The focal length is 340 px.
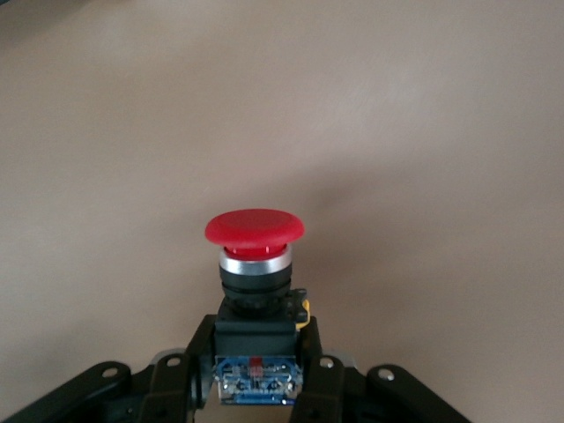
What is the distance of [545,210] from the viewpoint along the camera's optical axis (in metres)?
0.341

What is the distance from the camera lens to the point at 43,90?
0.400 meters

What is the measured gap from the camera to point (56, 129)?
40.7 centimetres

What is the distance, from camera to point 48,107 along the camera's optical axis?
0.404 m

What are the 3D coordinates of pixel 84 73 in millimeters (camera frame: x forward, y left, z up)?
(389, 230, 160)

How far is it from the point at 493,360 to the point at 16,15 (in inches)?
26.30

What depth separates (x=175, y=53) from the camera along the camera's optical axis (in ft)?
1.211

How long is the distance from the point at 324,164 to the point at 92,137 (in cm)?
27.7

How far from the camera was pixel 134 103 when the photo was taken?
0.386m

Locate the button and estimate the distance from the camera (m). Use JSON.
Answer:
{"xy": [256, 290], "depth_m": 0.131}

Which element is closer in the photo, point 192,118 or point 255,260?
point 255,260

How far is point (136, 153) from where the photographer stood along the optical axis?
397mm

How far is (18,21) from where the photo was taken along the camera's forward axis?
0.389 metres

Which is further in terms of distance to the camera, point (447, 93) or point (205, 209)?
point (205, 209)

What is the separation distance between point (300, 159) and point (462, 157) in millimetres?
166

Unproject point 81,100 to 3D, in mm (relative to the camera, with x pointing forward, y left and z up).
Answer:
(395, 237, 132)

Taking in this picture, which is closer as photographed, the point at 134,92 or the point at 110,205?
the point at 134,92

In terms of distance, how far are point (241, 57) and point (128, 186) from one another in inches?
7.87
